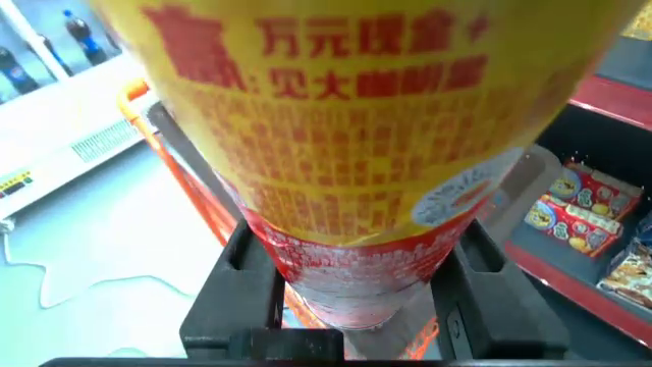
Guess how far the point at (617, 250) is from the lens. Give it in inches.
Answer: Roughly 26.9 inches from the viewpoint.
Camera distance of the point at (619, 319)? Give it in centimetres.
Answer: Roughly 65.5 centimetres from the viewpoint.
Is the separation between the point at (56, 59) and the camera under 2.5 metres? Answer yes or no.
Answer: yes
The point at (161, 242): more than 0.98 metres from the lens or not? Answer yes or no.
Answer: yes
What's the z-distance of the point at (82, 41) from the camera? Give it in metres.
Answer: It's about 1.301 metres away.
